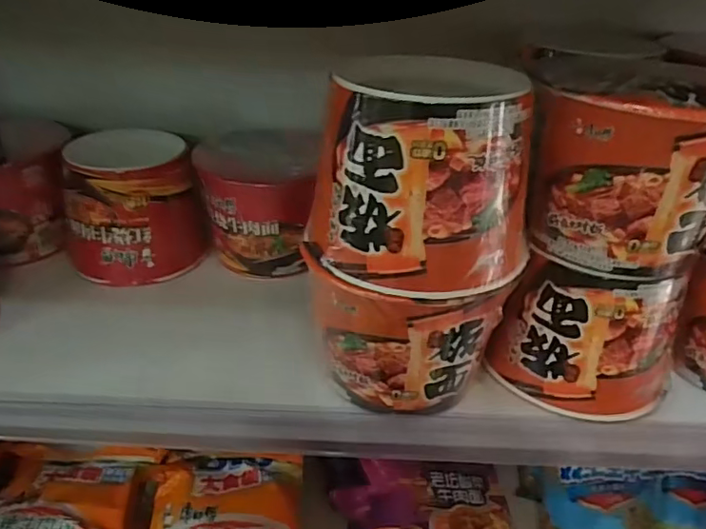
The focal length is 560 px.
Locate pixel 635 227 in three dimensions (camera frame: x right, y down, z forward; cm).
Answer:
(16.6, -2.1, 32.8)

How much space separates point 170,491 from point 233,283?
23.3cm

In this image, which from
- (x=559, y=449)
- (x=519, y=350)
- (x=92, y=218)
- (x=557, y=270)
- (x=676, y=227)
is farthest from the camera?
(x=559, y=449)

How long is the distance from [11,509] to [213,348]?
0.903 feet

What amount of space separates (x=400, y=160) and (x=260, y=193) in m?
0.20

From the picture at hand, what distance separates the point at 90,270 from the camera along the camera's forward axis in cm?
48.3

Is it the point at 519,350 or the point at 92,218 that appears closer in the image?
the point at 519,350

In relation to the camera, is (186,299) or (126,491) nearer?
(186,299)

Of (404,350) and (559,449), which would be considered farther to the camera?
(559,449)

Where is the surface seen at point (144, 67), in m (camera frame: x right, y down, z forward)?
(-0.282, -0.267, 0.755)

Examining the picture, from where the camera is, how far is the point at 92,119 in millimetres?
659

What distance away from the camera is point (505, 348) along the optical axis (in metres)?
0.42

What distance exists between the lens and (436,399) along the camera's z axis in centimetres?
37.9

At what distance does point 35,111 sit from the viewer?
607 millimetres

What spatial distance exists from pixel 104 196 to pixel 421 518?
1.390ft

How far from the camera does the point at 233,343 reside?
504mm

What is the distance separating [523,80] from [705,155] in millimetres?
106

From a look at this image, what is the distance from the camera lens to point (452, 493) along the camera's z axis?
594 mm

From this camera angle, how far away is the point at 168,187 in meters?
0.50

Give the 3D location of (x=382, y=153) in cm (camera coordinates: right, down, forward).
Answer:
(1.6, -5.8, 29.3)

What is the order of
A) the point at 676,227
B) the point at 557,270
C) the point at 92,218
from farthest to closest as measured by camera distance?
the point at 92,218, the point at 557,270, the point at 676,227

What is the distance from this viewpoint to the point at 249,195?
0.47m

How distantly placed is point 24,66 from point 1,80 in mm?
38
